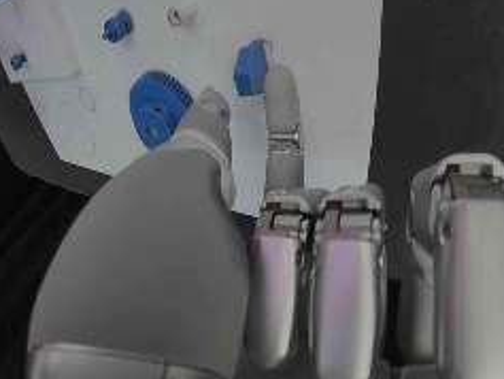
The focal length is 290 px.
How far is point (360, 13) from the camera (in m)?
0.11
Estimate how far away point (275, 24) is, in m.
0.14
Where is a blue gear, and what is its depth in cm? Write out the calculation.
Location: (158, 101)
Opposite edges: (136, 127), (179, 83)
Span in the image = √((179 − 136)² + (127 − 83)²) = 62 px
Real span ≈ 4.1 cm
Depth = focal length × real span ÷ span in the image = 290 × 4.1 ÷ 62 = 19.2 cm
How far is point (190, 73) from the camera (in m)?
0.18
